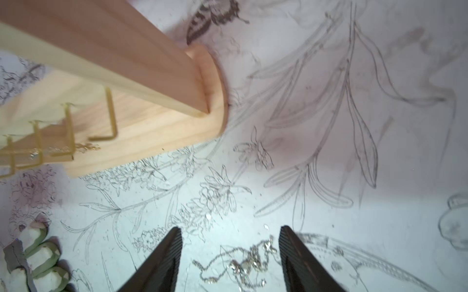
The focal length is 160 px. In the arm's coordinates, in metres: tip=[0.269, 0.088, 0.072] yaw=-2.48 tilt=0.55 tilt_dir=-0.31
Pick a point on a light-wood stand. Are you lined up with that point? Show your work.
Light-wood stand: pixel (130, 76)
Where the gripper would land: (253, 198)
Gap right in the picture ≈ -0.040 m
Gap up in the picture ≈ 0.081 m
Picture right, in the arm's axes = (cos(yaw), sin(yaw)) = (cos(-2.48), sin(-2.48)) = (-0.789, -0.614)
Picture up, in the arm's axes = (-sin(yaw), cos(yaw)) = (0.614, -0.789)
Move = gap right × picture right + gap up × picture up = -0.040 × (-0.789, -0.614) + 0.081 × (0.614, -0.789) = (0.081, -0.039) m
Goal = tip + move = (0.269, 0.088) + (0.081, -0.039) = (0.350, 0.049) m
Length of the move = √(0.081² + (-0.039)²) = 0.090 m
Lined up (within 0.02 m)? 0.090 ≥ 0.02, so no
